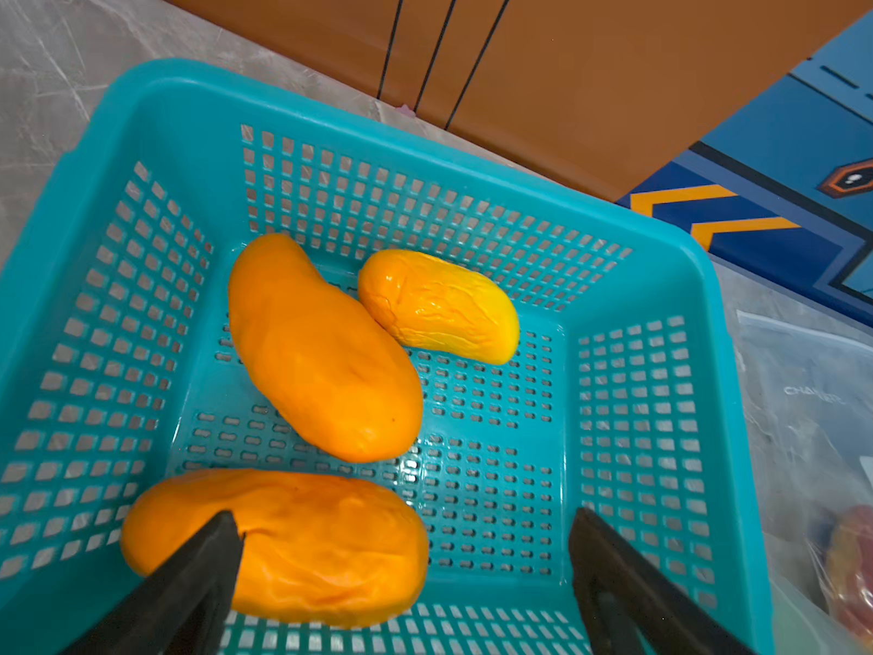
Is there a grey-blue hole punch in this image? no
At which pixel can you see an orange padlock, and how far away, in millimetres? I'd need a view that shows the orange padlock, and this one doesn't.
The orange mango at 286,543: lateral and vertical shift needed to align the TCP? 54 mm left; 70 mm down
